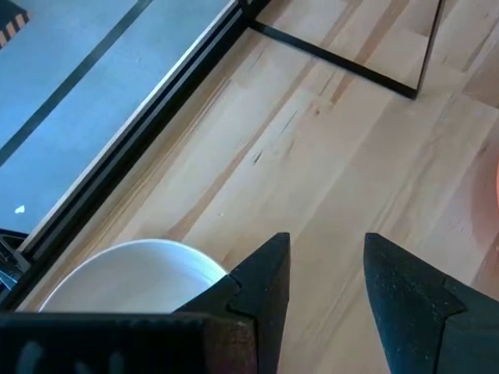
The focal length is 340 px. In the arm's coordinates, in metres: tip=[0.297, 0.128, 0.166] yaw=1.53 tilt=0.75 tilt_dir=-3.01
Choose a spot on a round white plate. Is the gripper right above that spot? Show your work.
Round white plate: at (122, 275)
Going straight down, the gripper lands at: (349, 295)
Gap right in the picture ≈ -0.205 m
Gap up in the picture ≈ 0.021 m
Picture right, in the arm's axes = (cos(yaw), sin(yaw)) = (cos(1.53), sin(1.53)) = (0.041, 0.999)
Picture up, in the arm's axes = (-sin(yaw), cos(yaw)) = (-0.999, 0.041)
Move = gap right × picture right + gap up × picture up = -0.205 × (0.041, 0.999) + 0.021 × (-0.999, 0.041) = (-0.029, -0.204) m
Target = tip + move = (0.297, 0.128) + (-0.029, -0.204) = (0.268, -0.076) m
Length of the move = √((-0.029)² + (-0.204)²) = 0.206 m
Lined up (within 0.02 m)? 0.206 ≥ 0.02, so no
